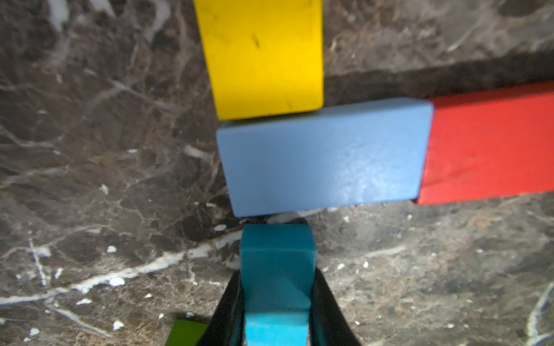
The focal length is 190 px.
Before approaching the red block at [492, 146], how far must I move horizontally and vertically to be lined up?
Options: 6.1 centimeters right, 6.9 centimeters down | 6.1 centimeters left, 6.9 centimeters down | 6.1 centimeters left, 6.9 centimeters up | 6.1 centimeters right, 6.9 centimeters up
Answer:
6.1 centimeters right, 6.9 centimeters up
Distance of the light blue block at [324, 156] from the gripper fingertips?
Options: 6.8 centimeters | 19.9 centimeters | 11.6 centimeters
Answer:
6.8 centimeters
Tell me how far the end effector's fingertips are from the darker blue block at [277, 257].
Options: 13.5 centimeters | 6.2 centimeters | 29.4 centimeters | 2.9 centimeters
Answer:
2.9 centimeters
For a student exercise: find the displacement, in the gripper frame, from the fingertips to the long yellow block at [260, 54].
Options: 0.3 centimeters left, 9.0 centimeters down, 0.8 centimeters back | 0.3 centimeters left, 9.0 centimeters up, 0.8 centimeters back
Answer:
0.3 centimeters left, 9.0 centimeters up, 0.8 centimeters back
